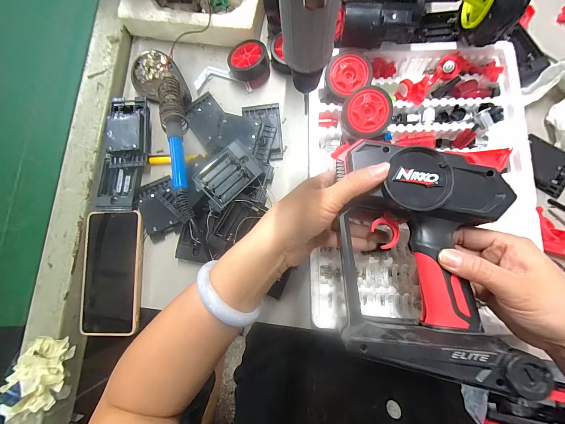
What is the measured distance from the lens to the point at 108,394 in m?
0.240

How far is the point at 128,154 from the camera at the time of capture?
0.353 m

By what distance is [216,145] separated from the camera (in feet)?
1.158

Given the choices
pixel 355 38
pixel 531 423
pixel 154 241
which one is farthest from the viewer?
pixel 531 423

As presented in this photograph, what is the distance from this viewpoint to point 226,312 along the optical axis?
0.222m

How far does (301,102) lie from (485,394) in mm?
615

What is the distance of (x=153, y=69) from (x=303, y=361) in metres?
0.466

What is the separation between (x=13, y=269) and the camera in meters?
0.354

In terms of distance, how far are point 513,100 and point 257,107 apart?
0.322 m

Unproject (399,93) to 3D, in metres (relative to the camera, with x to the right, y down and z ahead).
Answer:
(0.157, -0.159, 0.346)

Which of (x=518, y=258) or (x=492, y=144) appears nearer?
(x=518, y=258)

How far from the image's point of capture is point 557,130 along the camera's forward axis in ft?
1.076

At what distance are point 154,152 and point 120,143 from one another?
1.71 inches

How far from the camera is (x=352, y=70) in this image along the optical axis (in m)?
0.317

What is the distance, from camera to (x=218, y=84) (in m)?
0.388

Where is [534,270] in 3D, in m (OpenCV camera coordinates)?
(0.193, 0.045, 0.197)

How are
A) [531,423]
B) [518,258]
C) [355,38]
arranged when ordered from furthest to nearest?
[531,423]
[355,38]
[518,258]

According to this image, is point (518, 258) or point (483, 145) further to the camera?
point (483, 145)

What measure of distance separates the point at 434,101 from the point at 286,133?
0.193 metres

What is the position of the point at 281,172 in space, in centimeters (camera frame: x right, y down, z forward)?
(-0.2, -5.5, 36.2)

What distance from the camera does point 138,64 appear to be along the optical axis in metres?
0.380

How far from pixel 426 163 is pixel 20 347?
1.740 feet

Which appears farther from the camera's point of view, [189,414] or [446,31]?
[189,414]
